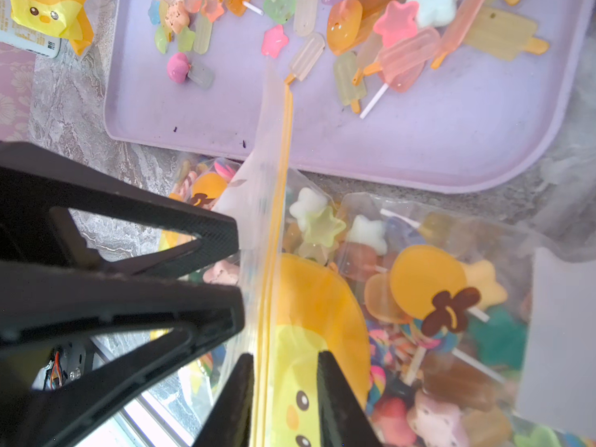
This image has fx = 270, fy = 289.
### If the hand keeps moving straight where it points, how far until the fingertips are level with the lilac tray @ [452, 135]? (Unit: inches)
2.9 in

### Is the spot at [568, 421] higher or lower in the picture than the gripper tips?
Lower

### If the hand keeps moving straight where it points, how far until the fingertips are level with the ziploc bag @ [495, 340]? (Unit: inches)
0.7 in

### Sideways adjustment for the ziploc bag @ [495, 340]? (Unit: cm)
Right: 8.9 cm

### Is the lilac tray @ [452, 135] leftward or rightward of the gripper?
Right

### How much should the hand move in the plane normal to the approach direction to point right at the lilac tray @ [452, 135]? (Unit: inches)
Right: 3.3 in, up: 2.3 in

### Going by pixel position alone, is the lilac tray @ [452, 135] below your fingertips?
No

